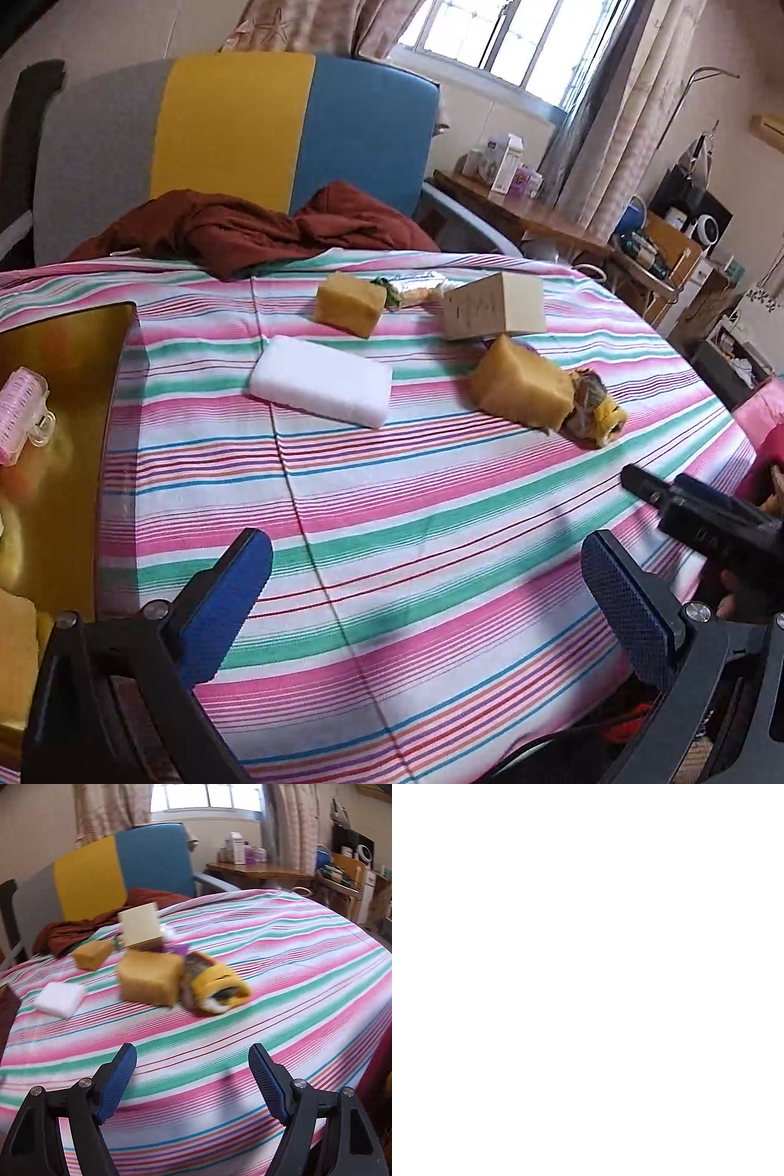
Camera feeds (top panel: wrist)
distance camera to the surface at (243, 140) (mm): 696
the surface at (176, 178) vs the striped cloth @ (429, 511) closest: striped cloth @ (429, 511)
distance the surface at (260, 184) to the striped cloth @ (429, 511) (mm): 902
